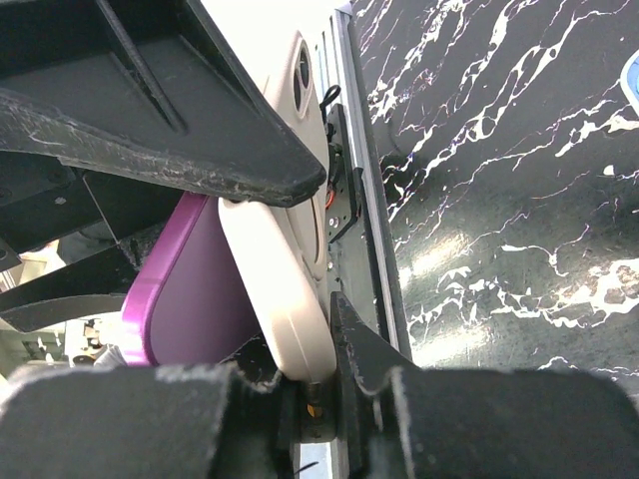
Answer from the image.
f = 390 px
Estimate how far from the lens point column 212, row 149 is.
10 centimeters
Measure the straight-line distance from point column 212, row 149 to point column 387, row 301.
32 centimeters
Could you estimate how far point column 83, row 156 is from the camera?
9 centimeters
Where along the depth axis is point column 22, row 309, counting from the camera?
16 centimeters
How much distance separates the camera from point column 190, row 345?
9 centimeters
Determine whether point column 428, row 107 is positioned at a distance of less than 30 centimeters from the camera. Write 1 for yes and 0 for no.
0
